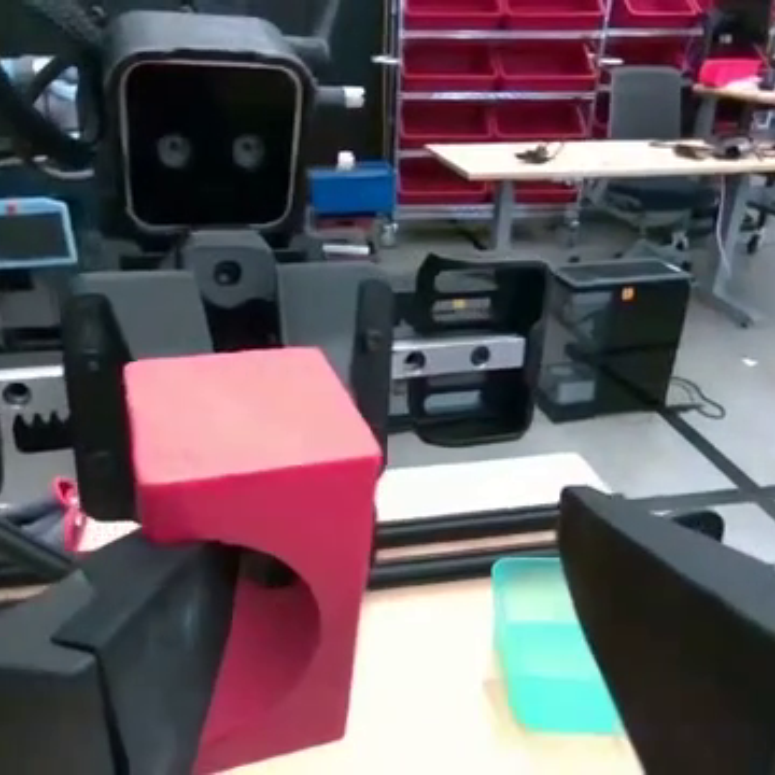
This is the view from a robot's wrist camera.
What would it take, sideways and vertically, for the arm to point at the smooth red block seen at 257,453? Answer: 20 millimeters left, 20 millimeters up
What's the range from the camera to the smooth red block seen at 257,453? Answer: 82 millimeters
